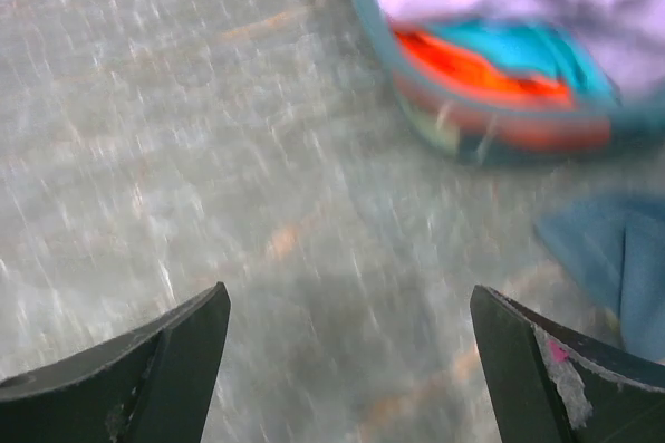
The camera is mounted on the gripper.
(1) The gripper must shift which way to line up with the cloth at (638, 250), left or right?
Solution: Right, I think.
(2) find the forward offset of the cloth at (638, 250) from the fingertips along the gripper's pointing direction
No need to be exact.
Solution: 2 inches or so.
